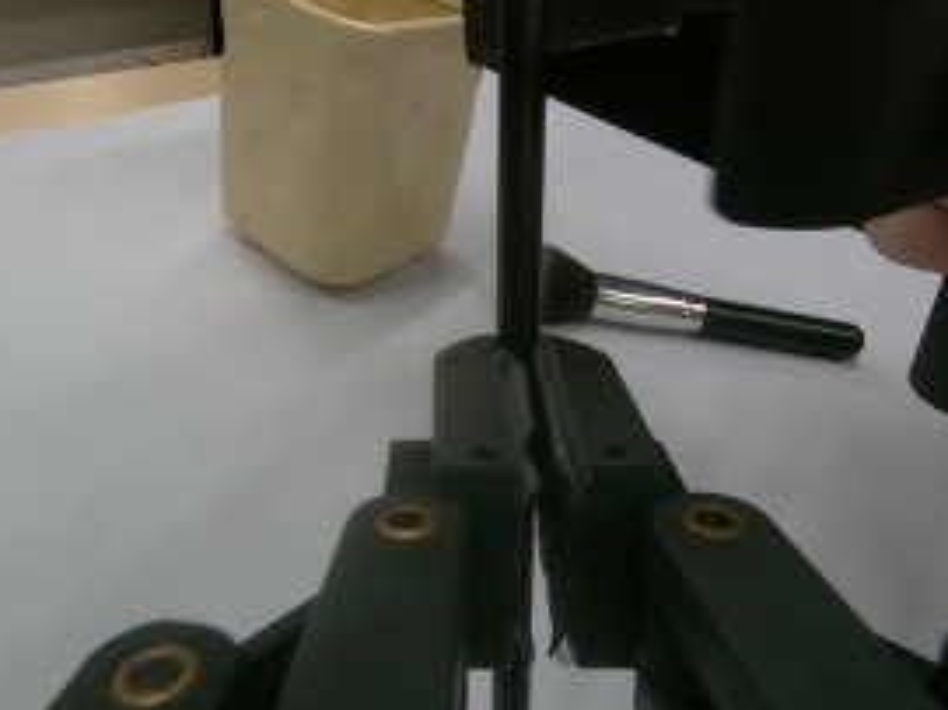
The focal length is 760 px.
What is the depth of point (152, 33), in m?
1.563
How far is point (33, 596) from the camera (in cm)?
18.6
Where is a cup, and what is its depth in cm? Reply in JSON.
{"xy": [348, 75], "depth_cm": 25.3}
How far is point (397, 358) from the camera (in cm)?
28.5
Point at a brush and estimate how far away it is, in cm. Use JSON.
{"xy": [585, 295], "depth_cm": 31.6}
